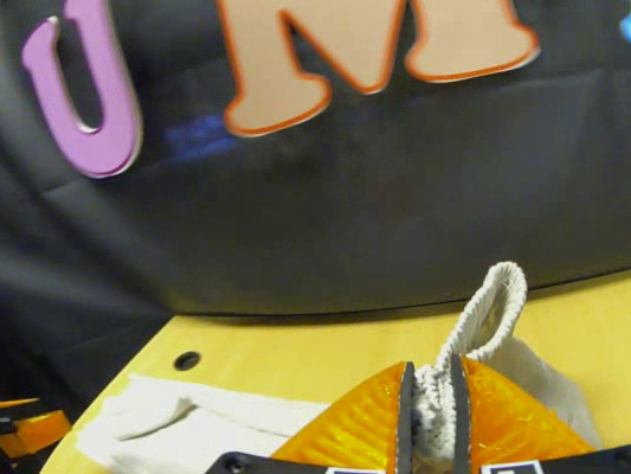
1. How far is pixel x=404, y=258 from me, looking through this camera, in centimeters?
roughly 47.0 cm
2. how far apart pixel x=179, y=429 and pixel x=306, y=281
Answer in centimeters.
roughly 30.3 cm
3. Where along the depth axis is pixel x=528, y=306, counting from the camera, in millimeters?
roughly 448 mm
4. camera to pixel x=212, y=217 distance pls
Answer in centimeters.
roughly 50.1 cm
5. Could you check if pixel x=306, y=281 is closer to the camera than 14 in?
no
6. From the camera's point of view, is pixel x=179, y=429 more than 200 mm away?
yes
